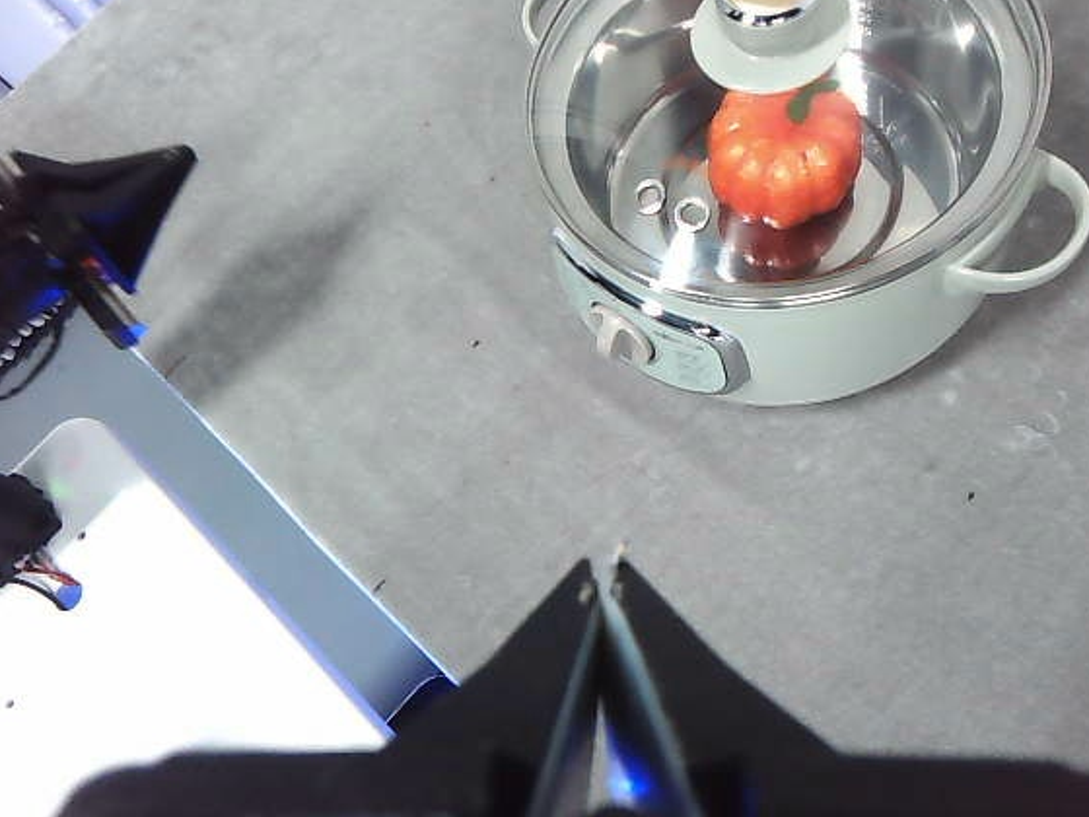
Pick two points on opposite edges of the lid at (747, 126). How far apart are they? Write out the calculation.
True size ≈ 22.9 cm
Edge pixels: (529, 126), (1037, 126)
Size in pixels = 1037 - 529 = 508 px
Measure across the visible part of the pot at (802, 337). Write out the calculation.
True size ≈ 22.9 cm
Edge pixels: (544, 187), (1056, 155)
Size in pixels = √((1056 - 544)² + (187 - 155)²) = 513 px
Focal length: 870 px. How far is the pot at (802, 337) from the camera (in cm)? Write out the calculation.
Depth = focal length · true size / size in pixels = 870 · 22.9 / 513 = 38.8 cm
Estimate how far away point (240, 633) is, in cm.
50.5
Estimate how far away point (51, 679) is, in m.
0.517
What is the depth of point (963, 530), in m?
0.455
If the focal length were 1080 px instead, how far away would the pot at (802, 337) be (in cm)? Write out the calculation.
Depth = focal length · true size / size in pixels = 1080 · 22.9 / 513 = 48.2 cm
